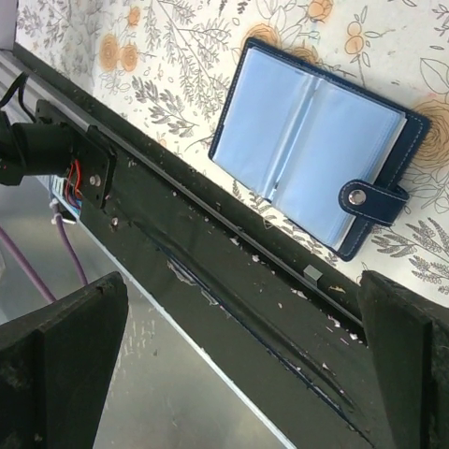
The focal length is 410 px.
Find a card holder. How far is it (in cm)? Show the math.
Location: (312, 140)
Edges: (282, 213), (344, 79)
Apparent span = √((344 - 282)² + (213 - 79)²) = 148 px
Actual span ≈ 10.0 cm
Distance from the camera = focal length × actual span / apparent span = 410 × 10.0 / 148 = 27.7 cm
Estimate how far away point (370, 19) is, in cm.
25.1
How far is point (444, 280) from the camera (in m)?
0.242
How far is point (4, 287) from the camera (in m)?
0.764
